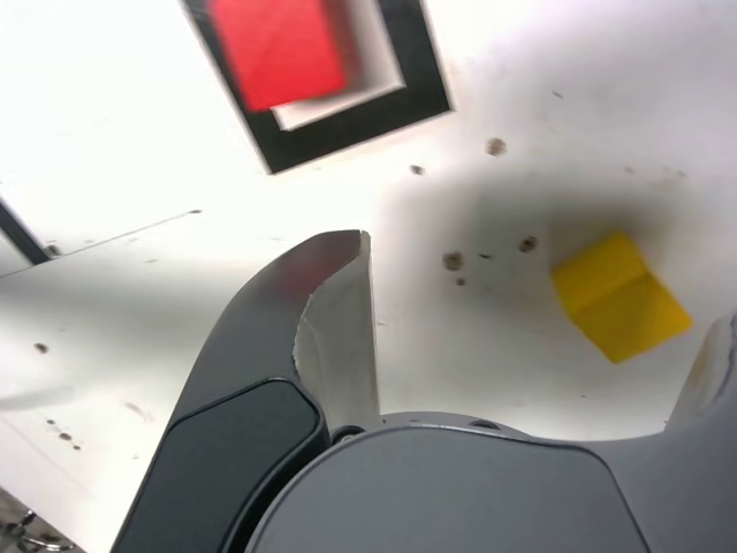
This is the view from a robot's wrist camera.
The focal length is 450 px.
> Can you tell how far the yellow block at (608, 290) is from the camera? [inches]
approx. 7.8 in
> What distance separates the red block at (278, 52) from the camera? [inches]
approx. 6.4 in
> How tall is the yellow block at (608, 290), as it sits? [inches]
approx. 1.6 in
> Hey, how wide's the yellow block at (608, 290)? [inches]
approx. 1.5 in
